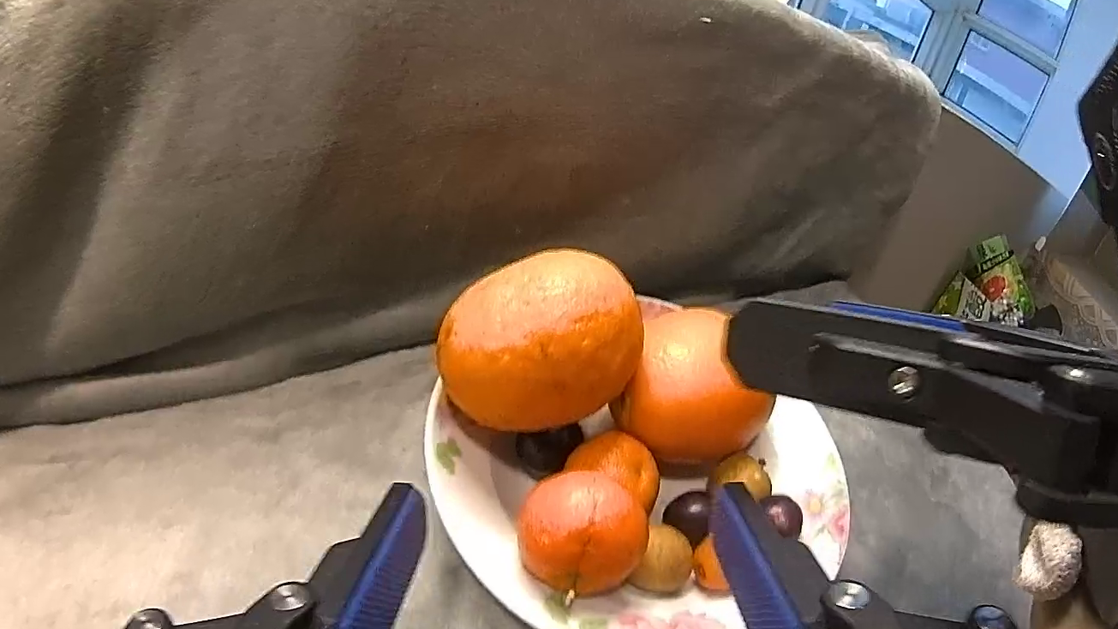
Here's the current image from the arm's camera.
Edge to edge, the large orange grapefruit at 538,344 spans 2.7 in.
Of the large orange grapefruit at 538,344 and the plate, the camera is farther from the plate.
